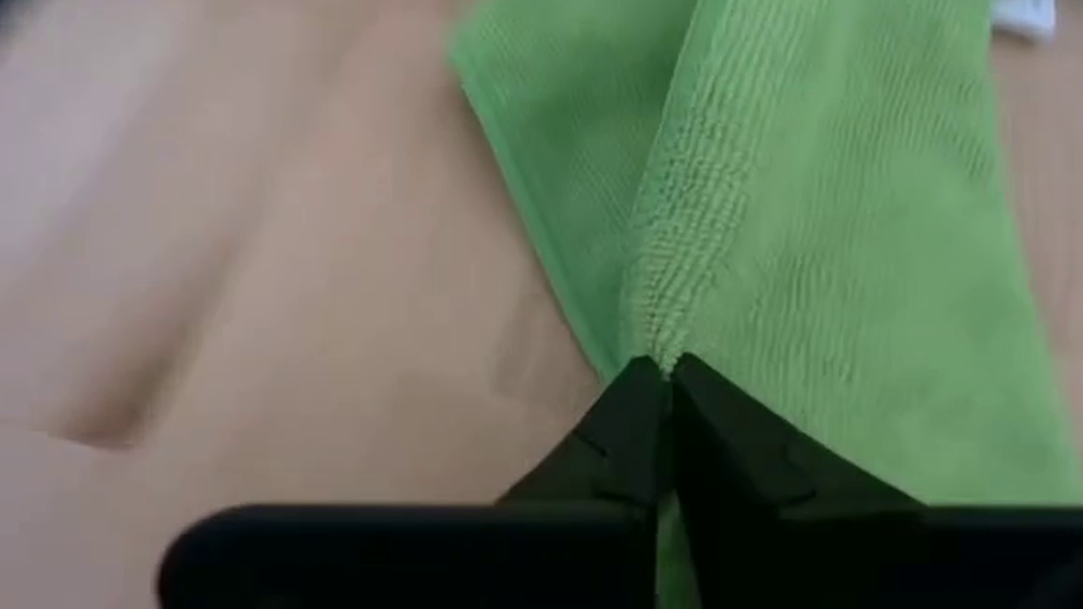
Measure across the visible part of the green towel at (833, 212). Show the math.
Physical size ≈ 12.2 cm
Opposite edges: (545, 262), (1002, 183)
Apparent size = √((1002 - 545)² + (262 - 183)²) = 464 px
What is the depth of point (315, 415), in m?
0.13
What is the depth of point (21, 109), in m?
0.16
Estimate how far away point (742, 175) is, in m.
0.14
